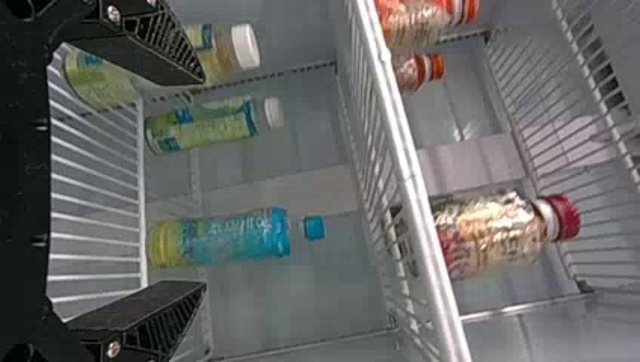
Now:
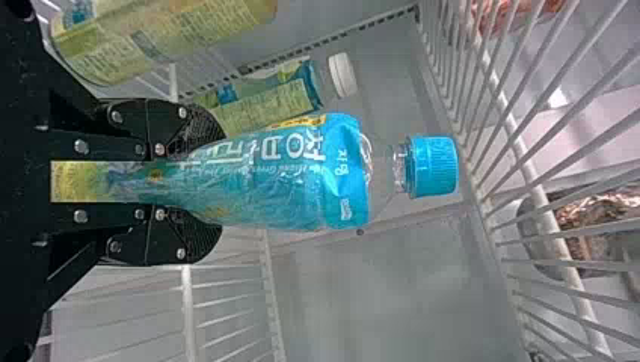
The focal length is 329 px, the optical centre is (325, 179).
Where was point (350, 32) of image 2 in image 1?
[286, 73]
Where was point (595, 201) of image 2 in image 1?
hidden
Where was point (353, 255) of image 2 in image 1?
hidden
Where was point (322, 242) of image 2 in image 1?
hidden
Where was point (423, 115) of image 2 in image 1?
[335, 144]
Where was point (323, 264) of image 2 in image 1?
hidden
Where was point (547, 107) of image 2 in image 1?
[419, 148]
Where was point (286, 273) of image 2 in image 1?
hidden
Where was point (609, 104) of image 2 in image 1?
[454, 151]
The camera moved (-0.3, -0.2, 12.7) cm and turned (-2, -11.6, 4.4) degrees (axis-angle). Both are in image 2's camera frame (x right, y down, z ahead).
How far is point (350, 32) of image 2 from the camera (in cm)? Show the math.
In image 1: (286, 73)
Lens distortion: small
With the camera's turn undone = (286, 73) rotated by (2, 11.6, -4.4) degrees = (344, 62)
Parallax in y = 62 - 32 = 30 px
Pixels from centre = 62 - 179 = -117 px
Depth = (focal length · move down - pixels from centre · move ahead) / parallax = (329 · (-0.2) - (-117) · 12.7) / 30 = (-65.8 - (-1485.9)) / 30 = 1420.1 / 30 = 47.3 cm
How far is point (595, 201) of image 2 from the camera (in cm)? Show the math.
In image 1: hidden, so can't triangulate
Depth ≈ 22.7 cm
